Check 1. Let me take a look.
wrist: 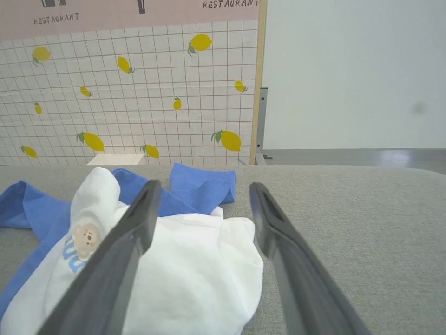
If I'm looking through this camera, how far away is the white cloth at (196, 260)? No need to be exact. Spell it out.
seventeen centimetres
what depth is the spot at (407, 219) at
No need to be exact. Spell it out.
thirty-one centimetres
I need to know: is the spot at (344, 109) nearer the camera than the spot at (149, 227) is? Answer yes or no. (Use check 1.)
no
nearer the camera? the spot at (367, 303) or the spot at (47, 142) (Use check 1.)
the spot at (367, 303)
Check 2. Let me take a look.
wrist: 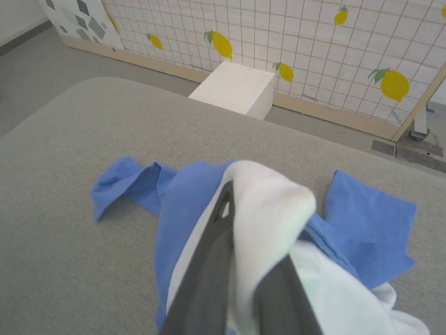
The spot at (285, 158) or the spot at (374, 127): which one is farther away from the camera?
the spot at (374, 127)
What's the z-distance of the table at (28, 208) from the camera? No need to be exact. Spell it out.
thirty-one centimetres
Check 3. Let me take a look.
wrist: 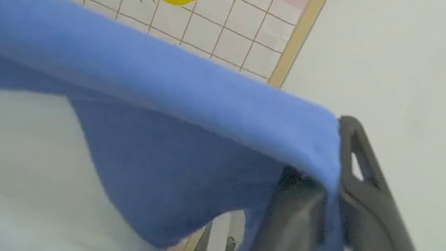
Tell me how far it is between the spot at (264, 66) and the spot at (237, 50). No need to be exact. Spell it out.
five centimetres
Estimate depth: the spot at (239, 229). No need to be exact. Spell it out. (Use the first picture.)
twenty-four centimetres
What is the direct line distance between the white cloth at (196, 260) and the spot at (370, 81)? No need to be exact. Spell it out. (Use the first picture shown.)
one hundred fourteen centimetres
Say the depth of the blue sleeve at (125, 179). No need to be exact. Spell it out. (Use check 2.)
twenty-eight centimetres
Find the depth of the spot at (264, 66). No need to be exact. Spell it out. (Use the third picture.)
sixty-six centimetres
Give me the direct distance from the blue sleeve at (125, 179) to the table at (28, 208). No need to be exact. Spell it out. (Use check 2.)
fifteen centimetres
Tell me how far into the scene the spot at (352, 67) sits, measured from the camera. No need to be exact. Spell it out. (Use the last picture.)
eighty centimetres
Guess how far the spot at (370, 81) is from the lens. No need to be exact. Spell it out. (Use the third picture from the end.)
one hundred one centimetres
